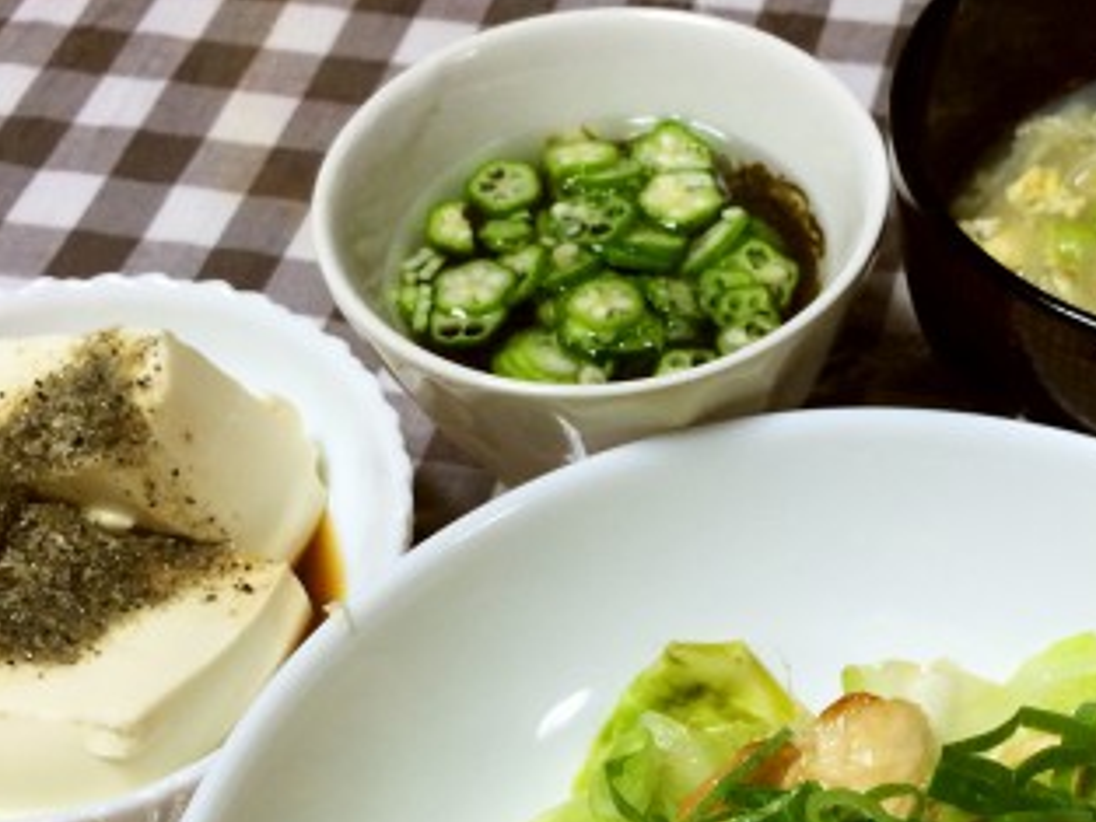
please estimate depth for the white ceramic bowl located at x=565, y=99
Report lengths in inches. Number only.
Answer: 23.1
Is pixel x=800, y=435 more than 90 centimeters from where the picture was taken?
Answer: no
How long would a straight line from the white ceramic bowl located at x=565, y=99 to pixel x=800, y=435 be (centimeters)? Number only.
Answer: 11.2
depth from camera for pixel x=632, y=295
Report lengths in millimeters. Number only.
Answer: 551
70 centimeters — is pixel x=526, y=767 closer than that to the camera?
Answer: yes
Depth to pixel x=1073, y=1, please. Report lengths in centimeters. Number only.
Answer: 58.0
